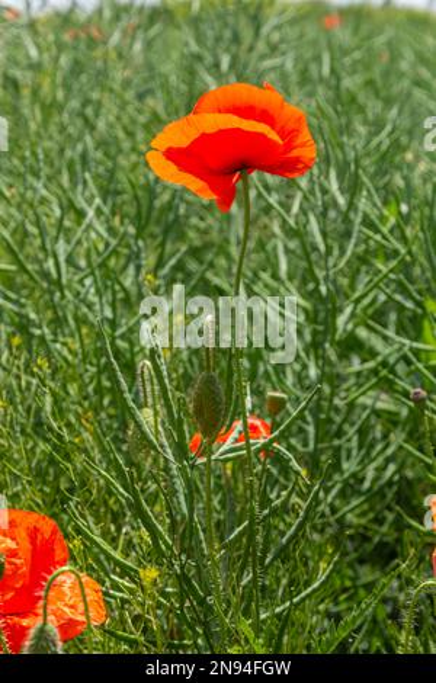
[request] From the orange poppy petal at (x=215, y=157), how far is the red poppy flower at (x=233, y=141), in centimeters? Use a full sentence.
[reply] The direct distance between the orange poppy petal at (x=215, y=157) and the red poppy flower at (x=233, y=141) works out to 1.4 centimeters.
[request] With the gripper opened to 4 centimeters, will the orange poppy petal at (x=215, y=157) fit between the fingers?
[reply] no
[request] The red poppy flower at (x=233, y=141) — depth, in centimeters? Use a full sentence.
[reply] The red poppy flower at (x=233, y=141) appears at a camera distance of 73.9 centimeters.
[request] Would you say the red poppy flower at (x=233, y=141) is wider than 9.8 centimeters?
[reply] no
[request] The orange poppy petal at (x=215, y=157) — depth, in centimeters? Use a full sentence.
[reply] Along the camera's viewing axis, the orange poppy petal at (x=215, y=157) is 75.0 centimeters out.
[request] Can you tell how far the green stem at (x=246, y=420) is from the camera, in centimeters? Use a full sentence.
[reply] The green stem at (x=246, y=420) has a depth from the camera of 71.6 centimeters.
